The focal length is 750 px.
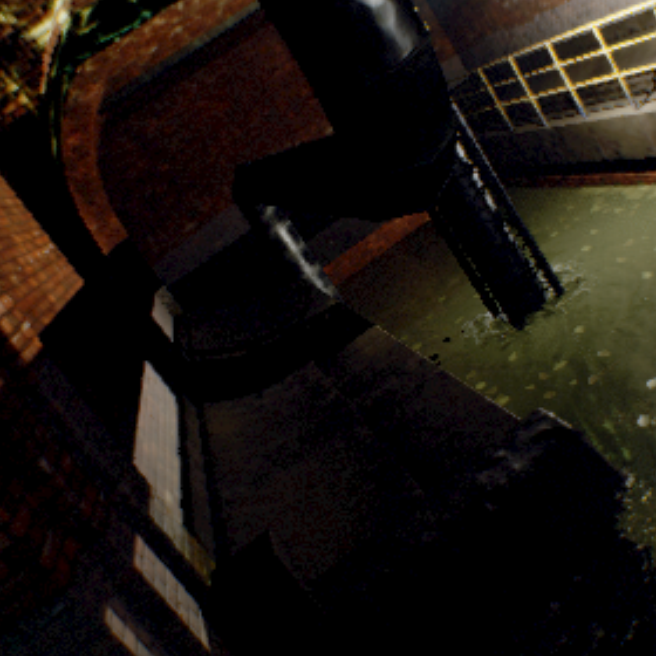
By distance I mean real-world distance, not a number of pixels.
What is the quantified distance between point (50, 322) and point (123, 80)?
27.1ft

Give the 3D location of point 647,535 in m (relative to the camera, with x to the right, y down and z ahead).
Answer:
(1.57, 1.01, 3.66)

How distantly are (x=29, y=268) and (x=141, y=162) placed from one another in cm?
1235

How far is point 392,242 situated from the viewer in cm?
1708

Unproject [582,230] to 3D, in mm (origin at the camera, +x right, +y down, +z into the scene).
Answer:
(4722, -1821, 13679)

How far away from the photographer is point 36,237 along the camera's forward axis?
718cm

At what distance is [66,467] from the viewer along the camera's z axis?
366cm

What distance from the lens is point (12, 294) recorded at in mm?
5195

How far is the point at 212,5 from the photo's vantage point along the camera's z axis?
39.8 ft

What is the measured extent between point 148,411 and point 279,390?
6.54 feet

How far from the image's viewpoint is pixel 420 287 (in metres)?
17.4

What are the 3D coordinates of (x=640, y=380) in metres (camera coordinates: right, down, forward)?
(5.64, 0.93, 13.35)

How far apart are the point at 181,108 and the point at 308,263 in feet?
21.7

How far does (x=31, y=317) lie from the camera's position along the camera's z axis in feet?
17.2

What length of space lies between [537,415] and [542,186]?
10307 mm

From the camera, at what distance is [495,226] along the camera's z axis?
30.2 feet

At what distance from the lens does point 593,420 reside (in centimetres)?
1005
